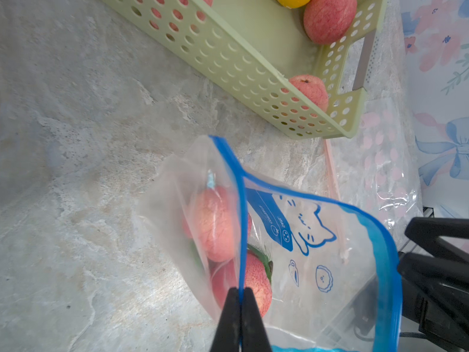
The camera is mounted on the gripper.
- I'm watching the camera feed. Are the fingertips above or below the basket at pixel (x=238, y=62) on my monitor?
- The fingertips appear below the basket at pixel (x=238, y=62) in the image.
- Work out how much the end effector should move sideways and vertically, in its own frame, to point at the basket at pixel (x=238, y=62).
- Aligning the claw with the basket at pixel (x=238, y=62) in the gripper's frame takes 0.3 cm to the left and 9.6 cm up.
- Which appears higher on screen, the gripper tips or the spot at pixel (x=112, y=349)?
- The gripper tips are higher in the frame.
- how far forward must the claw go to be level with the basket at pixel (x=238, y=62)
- Projected onto the approach axis, the distance from the fingertips to the basket at pixel (x=238, y=62) comes to 14.1 cm.
